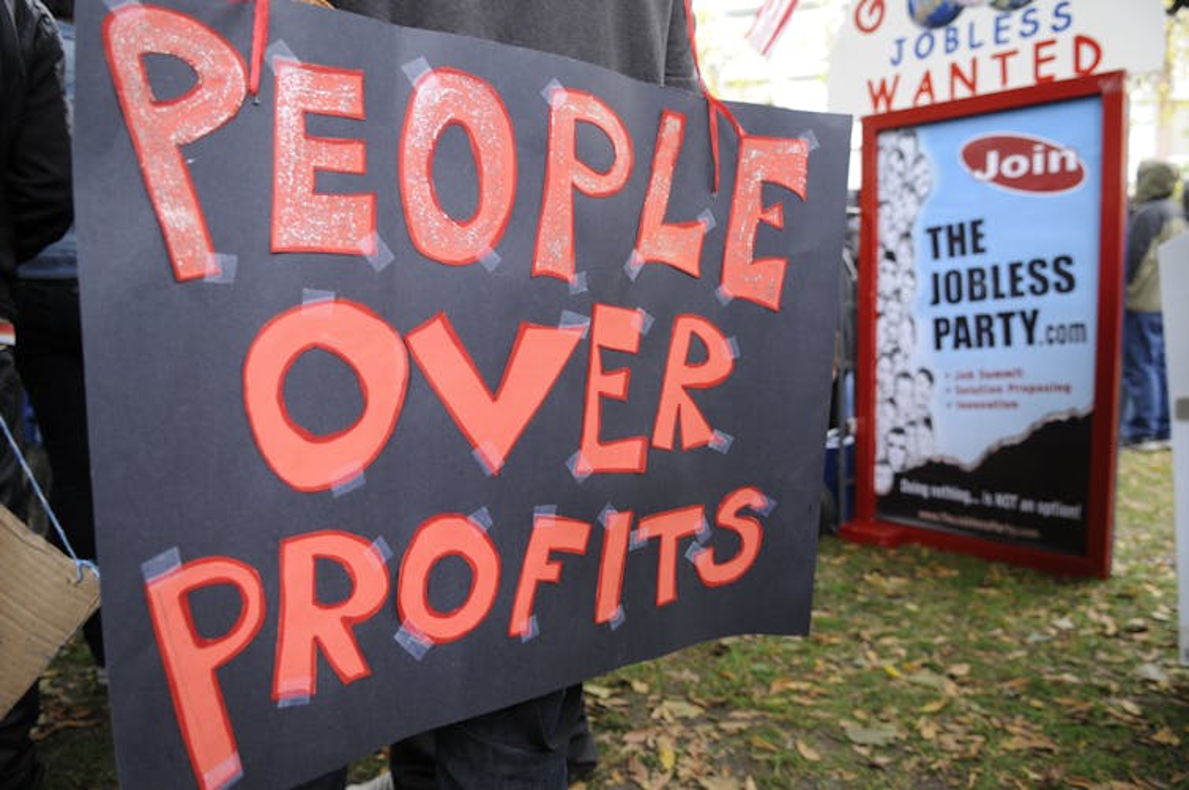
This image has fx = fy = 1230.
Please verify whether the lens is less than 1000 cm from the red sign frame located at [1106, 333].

Yes.

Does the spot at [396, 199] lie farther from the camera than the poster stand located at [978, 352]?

No.

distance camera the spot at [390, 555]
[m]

2.161 m.

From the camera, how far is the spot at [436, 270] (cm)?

216.8 cm.

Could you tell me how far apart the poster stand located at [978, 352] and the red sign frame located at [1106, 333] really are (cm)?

51.7 cm.

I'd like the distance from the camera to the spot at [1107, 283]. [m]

4.381 m.

